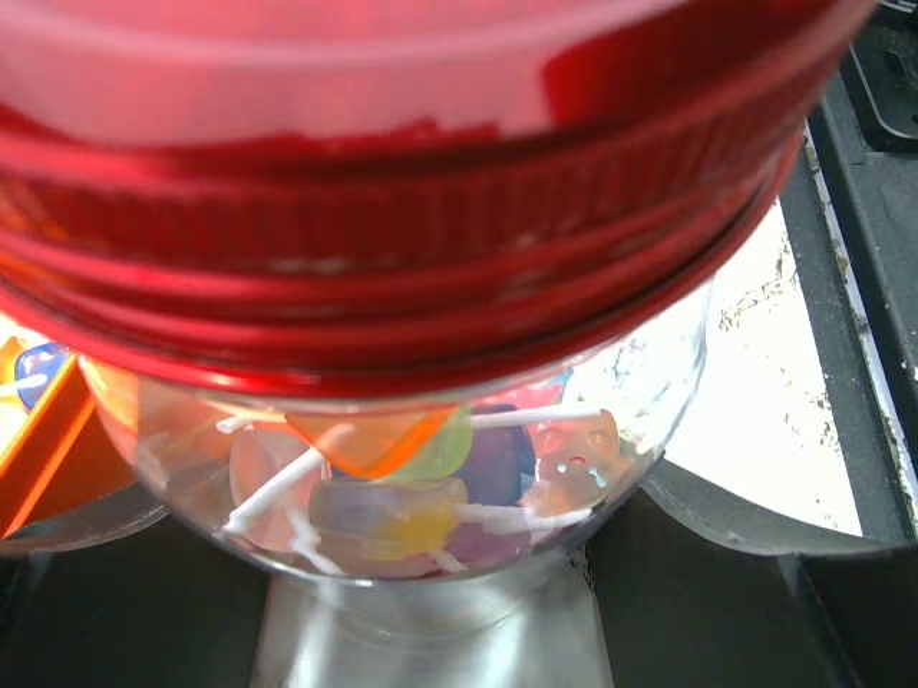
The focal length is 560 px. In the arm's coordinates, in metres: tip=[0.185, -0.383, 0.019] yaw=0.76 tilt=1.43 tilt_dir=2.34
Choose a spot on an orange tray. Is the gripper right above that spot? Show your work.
Orange tray: at (62, 465)
Spot straight below the gripper: (439, 424)
Error right in the picture ≈ -0.062 m
Error up in the picture ≈ -0.029 m
Picture right, in the arm's axes = (cos(yaw), sin(yaw)) = (cos(0.76), sin(0.76)) = (0.725, 0.689)
Picture up, in the arm's axes = (-sin(yaw), cos(yaw)) = (-0.689, 0.725)
Move = error right · picture right + error up · picture up = -0.062 · (0.725, 0.689) + (-0.029) · (-0.689, 0.725) = (-0.025, -0.064) m
Goal = tip + move = (0.185, -0.383) + (-0.025, -0.064) = (0.160, -0.447) m
Length of the move = √((-0.025)² + (-0.064)²) = 0.069 m
Lined up (within 0.02 m)? 0.069 ≥ 0.02, so no
